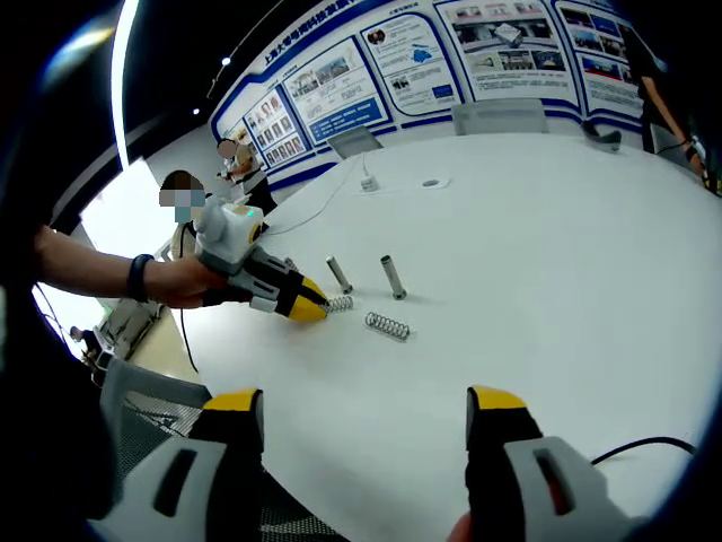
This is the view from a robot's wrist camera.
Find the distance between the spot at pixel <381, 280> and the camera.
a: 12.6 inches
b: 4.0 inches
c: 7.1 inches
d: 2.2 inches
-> a: 12.6 inches
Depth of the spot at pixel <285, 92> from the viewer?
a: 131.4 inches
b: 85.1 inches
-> b: 85.1 inches
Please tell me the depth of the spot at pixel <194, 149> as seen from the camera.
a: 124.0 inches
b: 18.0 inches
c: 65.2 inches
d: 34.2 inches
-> a: 124.0 inches
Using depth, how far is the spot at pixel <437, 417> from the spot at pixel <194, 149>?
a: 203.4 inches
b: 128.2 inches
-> a: 203.4 inches
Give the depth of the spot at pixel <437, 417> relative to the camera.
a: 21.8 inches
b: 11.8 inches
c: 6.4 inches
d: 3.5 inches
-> c: 6.4 inches
